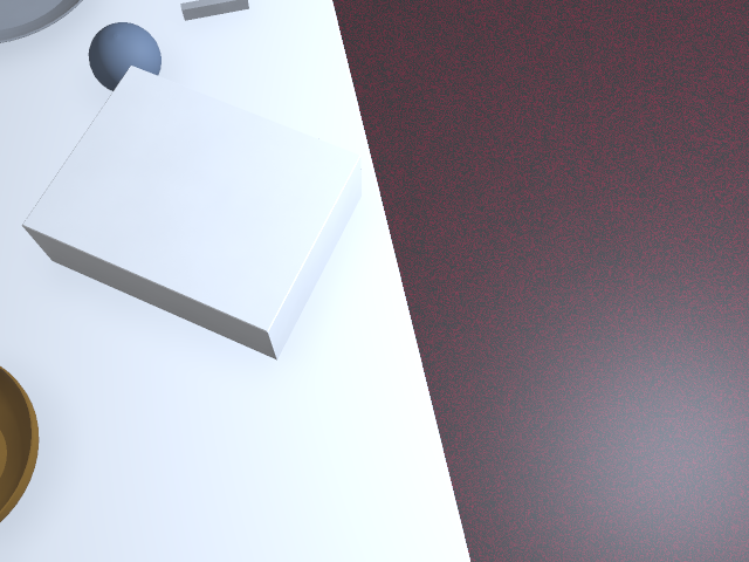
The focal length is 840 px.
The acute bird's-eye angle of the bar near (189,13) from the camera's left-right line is 14°.
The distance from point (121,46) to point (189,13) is 4.4 in.
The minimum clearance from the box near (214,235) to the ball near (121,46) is 0.3 in.
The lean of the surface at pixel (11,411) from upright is 57°.
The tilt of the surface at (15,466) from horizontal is 29°.
